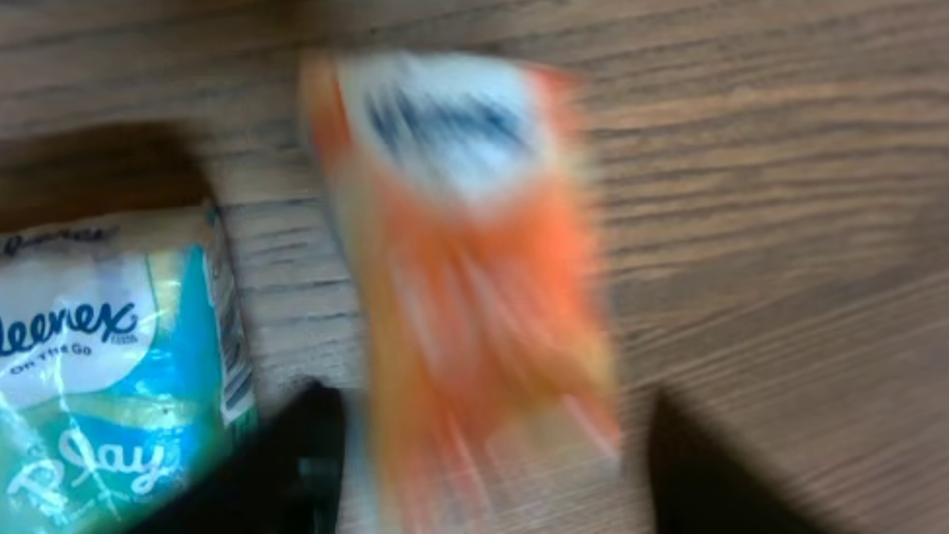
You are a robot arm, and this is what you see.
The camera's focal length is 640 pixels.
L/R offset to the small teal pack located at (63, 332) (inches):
3.0 left
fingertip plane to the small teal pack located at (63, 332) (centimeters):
1.8
